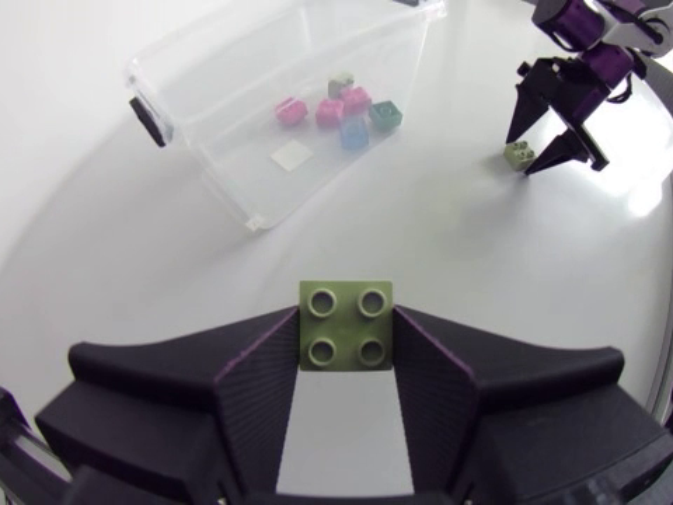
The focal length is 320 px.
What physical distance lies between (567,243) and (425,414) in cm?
32.8

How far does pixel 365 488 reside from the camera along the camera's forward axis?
8.55 inches

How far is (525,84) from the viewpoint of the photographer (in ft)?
0.930

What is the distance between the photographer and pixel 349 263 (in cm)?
30.7

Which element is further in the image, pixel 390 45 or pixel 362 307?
pixel 390 45

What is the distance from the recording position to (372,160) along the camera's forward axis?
1.177 feet

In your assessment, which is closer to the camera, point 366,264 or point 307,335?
point 307,335

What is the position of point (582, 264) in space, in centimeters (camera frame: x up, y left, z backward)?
(-1.9, -27.6, -28.0)

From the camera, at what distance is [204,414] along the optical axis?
0.152 feet

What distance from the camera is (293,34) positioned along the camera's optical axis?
0.326 metres

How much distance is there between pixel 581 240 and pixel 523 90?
19.0cm

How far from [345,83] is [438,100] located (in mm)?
227

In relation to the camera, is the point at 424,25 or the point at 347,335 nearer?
the point at 347,335

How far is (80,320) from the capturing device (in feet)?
0.976

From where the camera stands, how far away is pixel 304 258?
0.312 m

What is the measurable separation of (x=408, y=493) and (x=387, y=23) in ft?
1.295

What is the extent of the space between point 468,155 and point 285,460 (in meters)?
0.385

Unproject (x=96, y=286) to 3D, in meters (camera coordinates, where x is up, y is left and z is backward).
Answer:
(-0.049, 0.302, -0.315)

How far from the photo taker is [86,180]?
39.9 centimetres

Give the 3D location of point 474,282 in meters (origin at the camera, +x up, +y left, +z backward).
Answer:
(-0.031, -0.133, -0.287)

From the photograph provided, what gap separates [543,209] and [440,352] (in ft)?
1.108

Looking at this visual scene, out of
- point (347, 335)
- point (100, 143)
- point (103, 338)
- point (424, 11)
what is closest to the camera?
point (347, 335)

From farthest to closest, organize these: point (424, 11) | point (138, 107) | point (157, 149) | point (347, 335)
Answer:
point (157, 149) > point (424, 11) > point (138, 107) > point (347, 335)
